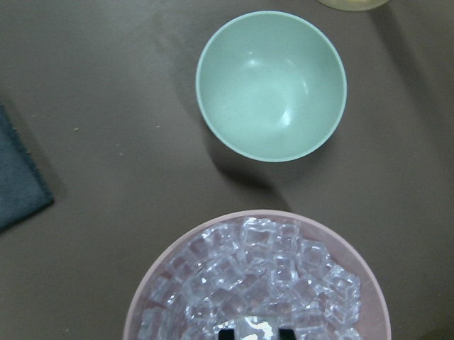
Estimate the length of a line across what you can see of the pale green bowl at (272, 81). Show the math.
Actual size ≈ 13.6 cm
Opposite edges: (196, 86), (346, 86)
Size in pixels = 346 - 196 = 150 px
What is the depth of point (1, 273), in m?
0.32
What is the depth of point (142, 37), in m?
0.34
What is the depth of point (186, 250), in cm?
25.8
